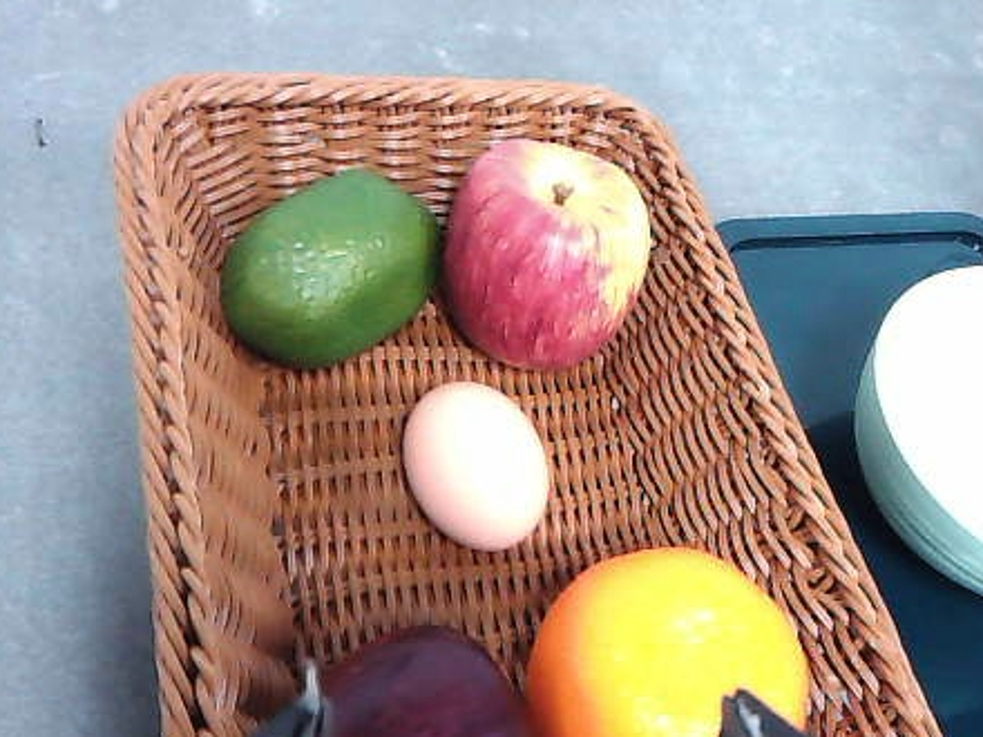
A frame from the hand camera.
**Question:** bigger irl: the egg or the apple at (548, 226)?
**Answer:** The apple

**Question:** From the camera's view, to reach the basket at (296, 550), which way must the apple travel horizontally?
**Answer:** Left

**Question:** Across the image, toward the egg, which way does the basket at (296, 550) need to go? Left or right?
**Answer:** Right

**Question:** Using the apple as the anchor, which vertical direction in the image is the basket at (296, 550)? Answer up or down.
**Answer:** Down

**Question:** To place the egg at the apple, would a person move it down or up in the picture?
**Answer:** Up

